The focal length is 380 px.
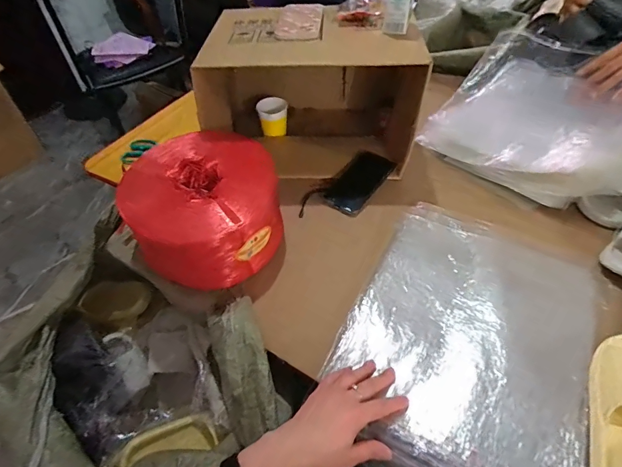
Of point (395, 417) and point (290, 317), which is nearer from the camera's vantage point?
point (395, 417)

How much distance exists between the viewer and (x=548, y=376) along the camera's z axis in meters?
0.510

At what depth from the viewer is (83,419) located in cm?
59.9

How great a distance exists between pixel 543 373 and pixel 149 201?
0.693m

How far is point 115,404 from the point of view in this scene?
25.04 inches

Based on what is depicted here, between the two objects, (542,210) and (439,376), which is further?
(542,210)

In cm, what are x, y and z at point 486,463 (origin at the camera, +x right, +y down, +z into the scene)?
(20.0, 26.5, 44.7)

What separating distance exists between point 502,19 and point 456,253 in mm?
1155

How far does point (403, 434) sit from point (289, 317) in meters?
0.248

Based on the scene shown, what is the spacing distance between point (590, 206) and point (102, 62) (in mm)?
2003

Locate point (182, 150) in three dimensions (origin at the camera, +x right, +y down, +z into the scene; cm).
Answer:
(-23.2, -14.9, 66.7)

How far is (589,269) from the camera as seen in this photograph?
0.642 m

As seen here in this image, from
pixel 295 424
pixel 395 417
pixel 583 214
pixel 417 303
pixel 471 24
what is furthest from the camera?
pixel 471 24

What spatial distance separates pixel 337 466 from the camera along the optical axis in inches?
16.75

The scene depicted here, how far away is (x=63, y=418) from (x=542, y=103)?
110.1 centimetres

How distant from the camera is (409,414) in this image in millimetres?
485

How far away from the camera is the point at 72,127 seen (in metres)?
1.940

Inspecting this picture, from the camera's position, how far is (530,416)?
1.563 ft

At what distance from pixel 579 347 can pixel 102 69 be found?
208.8 centimetres

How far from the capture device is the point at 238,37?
72.1 cm

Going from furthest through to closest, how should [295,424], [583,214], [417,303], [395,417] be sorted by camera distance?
[583,214] > [417,303] > [395,417] > [295,424]

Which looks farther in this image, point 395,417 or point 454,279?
point 454,279

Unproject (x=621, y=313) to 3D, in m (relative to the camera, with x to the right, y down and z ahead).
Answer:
(0.452, 0.116, 0.579)
